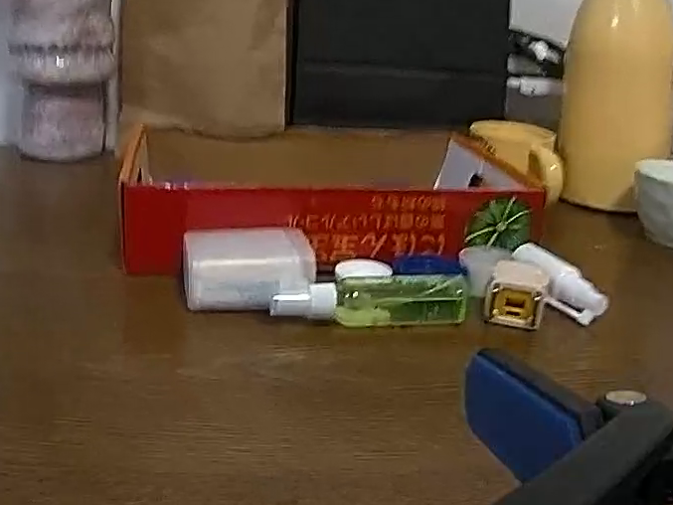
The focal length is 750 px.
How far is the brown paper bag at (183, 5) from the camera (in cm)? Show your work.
Physical size ~ 20.8 cm
Endpoints: (120, 4), (287, 9)
Apparent size = sqrt((287 - 120)**2 + (9 - 4)**2) = 167 px
Distance = focal length * physical size / apparent size = 750 * 20.8 / 167 = 93.4 cm
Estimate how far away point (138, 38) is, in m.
0.90
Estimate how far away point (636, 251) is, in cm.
61.7
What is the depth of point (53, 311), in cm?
47.2
